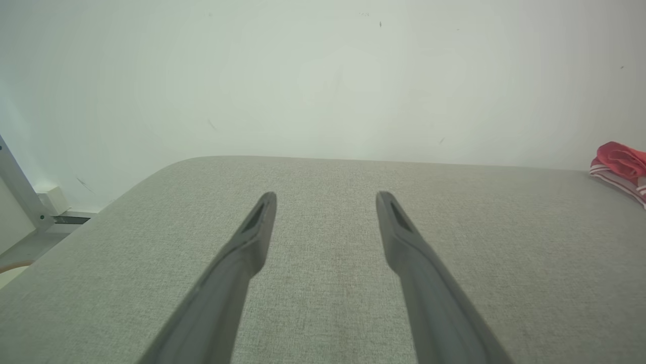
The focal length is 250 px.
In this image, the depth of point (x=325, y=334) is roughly 190 mm.
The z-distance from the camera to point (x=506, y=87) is 560 mm.
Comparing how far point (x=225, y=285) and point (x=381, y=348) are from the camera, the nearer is point (x=225, y=285).
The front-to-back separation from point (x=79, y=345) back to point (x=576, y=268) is 58 mm.
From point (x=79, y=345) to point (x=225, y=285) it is 226 mm.
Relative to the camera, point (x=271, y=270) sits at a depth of 236 mm.
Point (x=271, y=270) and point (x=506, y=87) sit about 664 mm from each other.
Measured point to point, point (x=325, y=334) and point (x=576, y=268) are 265 mm apart.
